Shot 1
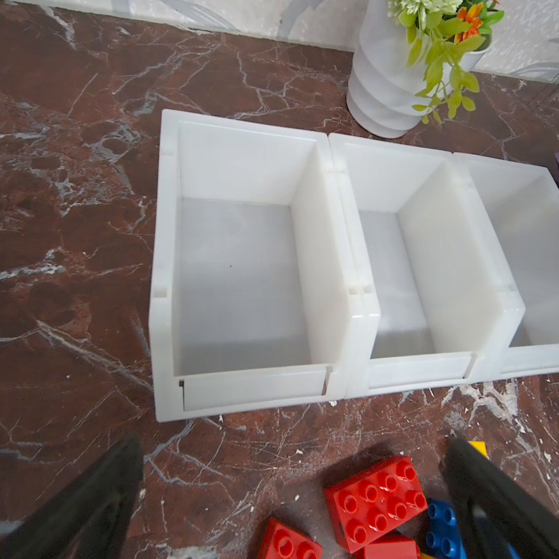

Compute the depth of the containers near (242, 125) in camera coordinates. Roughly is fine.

225 millimeters

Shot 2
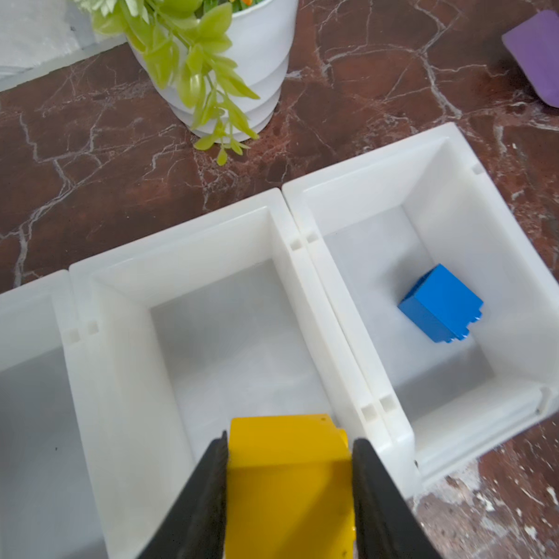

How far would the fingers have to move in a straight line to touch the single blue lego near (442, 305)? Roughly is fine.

162 millimeters

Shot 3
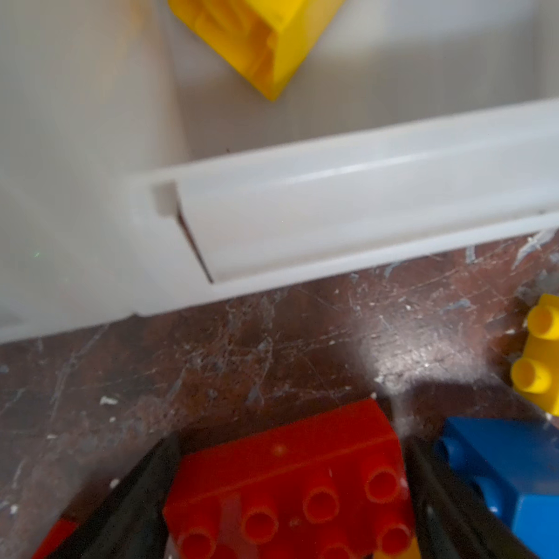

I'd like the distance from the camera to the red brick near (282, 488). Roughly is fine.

78 millimeters

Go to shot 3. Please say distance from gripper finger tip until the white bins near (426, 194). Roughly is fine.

80 millimeters

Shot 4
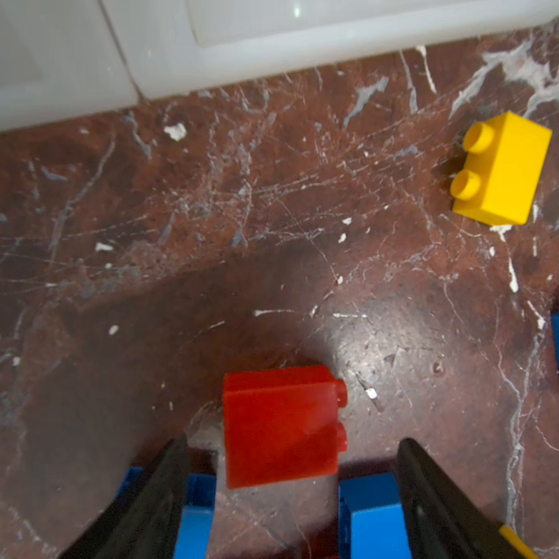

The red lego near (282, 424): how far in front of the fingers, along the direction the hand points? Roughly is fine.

12 millimeters

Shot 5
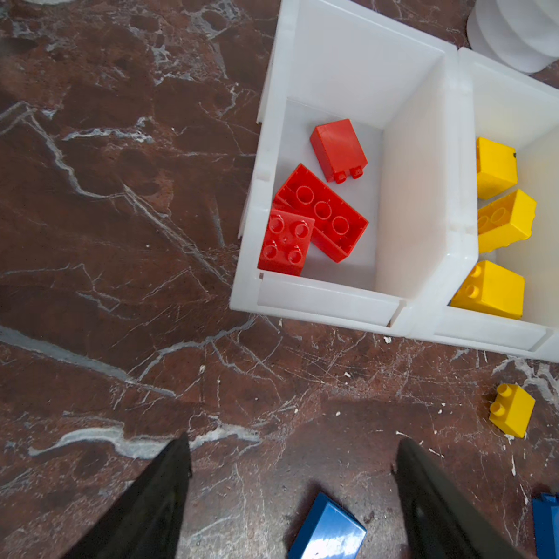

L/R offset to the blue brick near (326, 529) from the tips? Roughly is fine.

22 millimeters right

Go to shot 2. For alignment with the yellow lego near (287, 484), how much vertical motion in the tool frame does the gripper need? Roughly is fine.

4 millimeters down

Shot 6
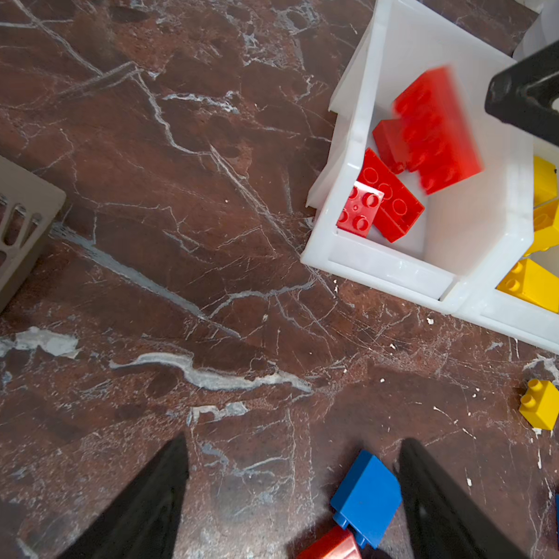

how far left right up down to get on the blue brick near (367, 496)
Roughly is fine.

49 millimeters right, then 116 millimeters down

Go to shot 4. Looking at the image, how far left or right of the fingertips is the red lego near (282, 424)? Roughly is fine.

2 millimeters left

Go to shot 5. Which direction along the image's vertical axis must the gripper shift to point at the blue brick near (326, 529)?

Down

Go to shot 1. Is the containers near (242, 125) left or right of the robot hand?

Left

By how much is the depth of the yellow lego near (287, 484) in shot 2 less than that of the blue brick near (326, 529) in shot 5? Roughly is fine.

98 millimeters

